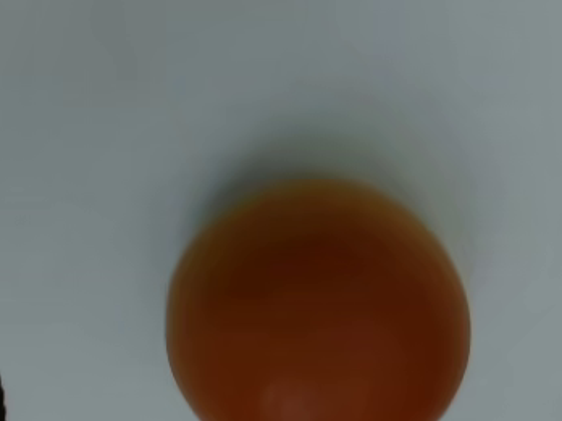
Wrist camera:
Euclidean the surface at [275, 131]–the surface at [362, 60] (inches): 1
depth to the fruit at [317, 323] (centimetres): 21
